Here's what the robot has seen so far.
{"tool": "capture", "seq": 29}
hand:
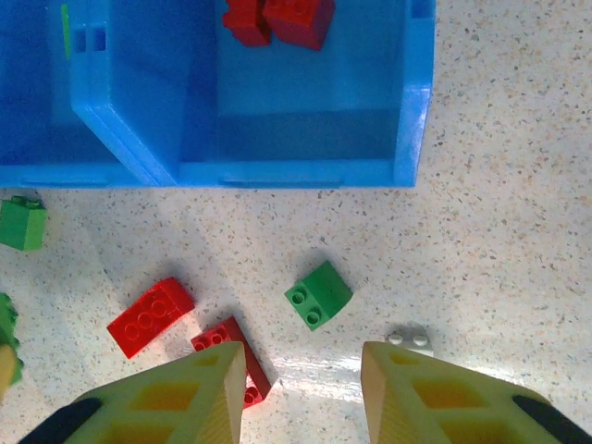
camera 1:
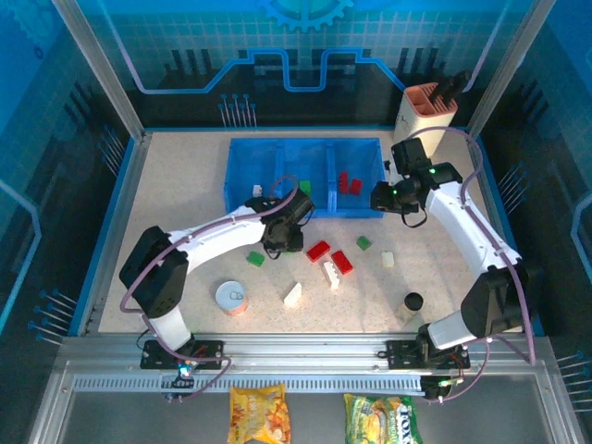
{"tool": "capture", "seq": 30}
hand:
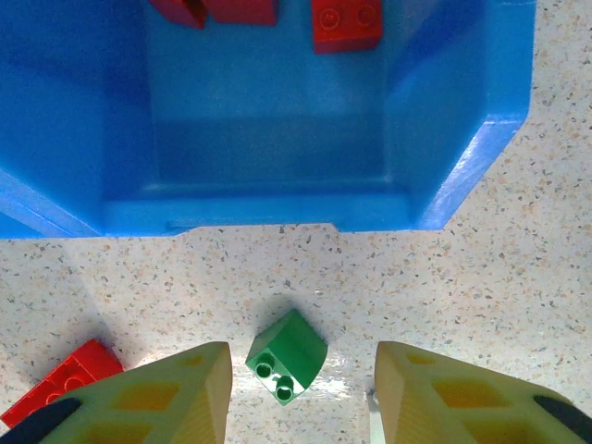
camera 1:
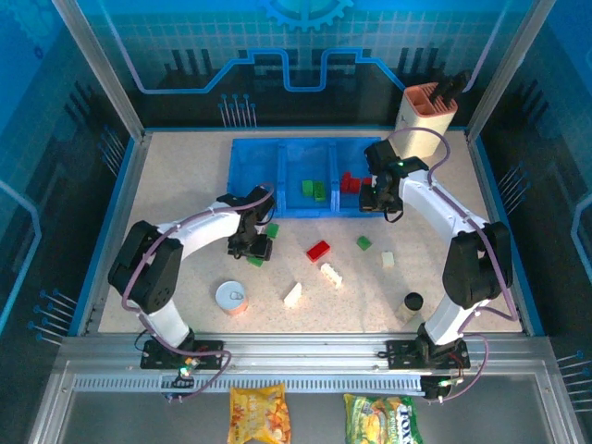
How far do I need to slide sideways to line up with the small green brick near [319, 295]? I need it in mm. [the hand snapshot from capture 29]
Right: 13 mm.
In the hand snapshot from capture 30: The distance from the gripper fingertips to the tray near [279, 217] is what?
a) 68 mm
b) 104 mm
a
